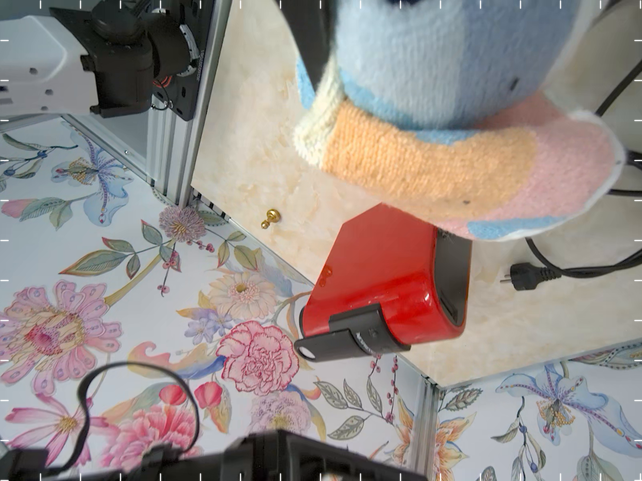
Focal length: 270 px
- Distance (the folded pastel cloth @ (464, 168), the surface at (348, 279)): 25.5 centimeters
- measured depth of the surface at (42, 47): 25.7 centimeters
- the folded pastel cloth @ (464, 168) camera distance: 7.1 centimeters
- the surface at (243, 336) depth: 55.6 centimeters
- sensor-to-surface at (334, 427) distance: 54.4 centimeters
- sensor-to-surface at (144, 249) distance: 55.7 centimeters
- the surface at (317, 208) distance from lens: 47.1 centimeters
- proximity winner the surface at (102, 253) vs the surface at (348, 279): The surface at (348, 279)
